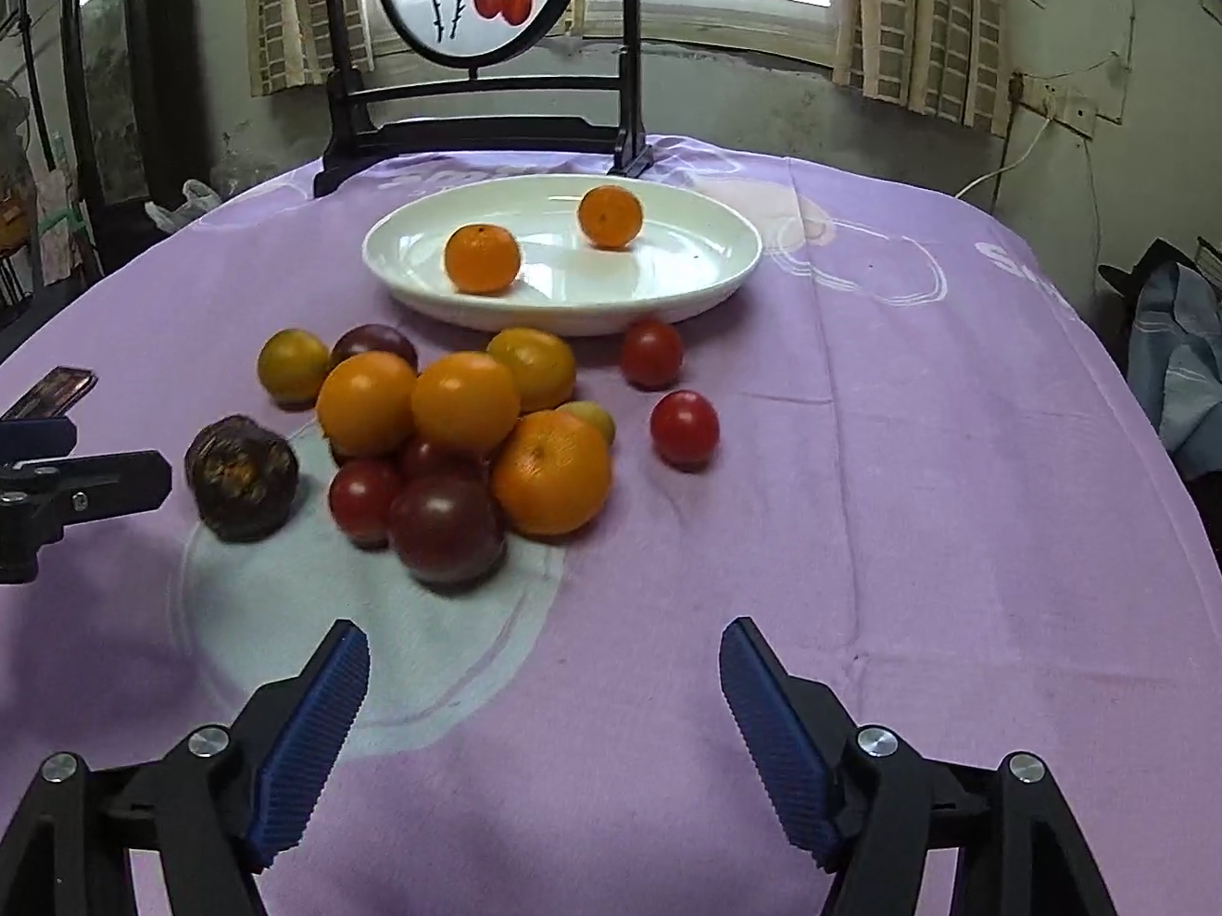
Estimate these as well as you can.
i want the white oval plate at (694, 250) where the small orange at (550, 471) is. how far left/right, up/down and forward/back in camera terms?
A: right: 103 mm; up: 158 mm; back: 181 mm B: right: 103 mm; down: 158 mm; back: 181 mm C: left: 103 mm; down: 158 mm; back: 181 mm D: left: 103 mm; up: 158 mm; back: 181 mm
C

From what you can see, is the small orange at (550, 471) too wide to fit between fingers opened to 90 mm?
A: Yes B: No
B

